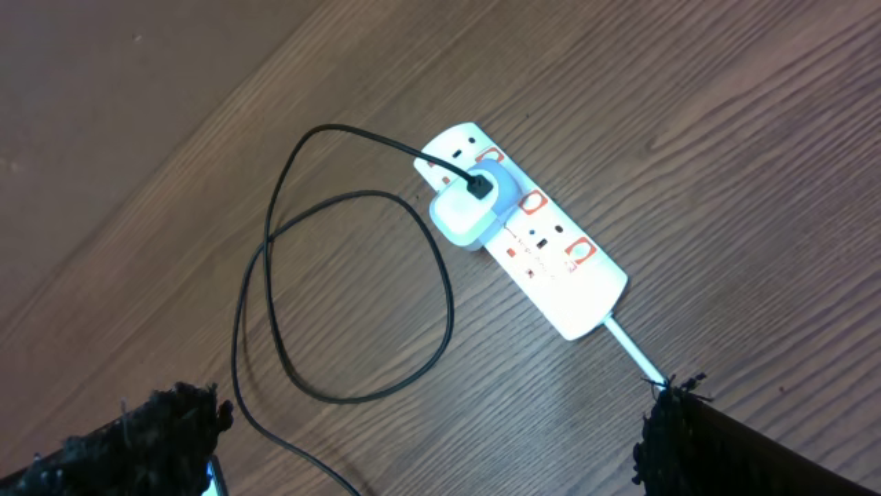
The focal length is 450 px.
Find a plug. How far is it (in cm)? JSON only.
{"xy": [472, 205], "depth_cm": 33.7}
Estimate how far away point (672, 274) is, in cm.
33.4
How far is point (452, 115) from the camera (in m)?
0.427
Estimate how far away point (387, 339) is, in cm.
40.3
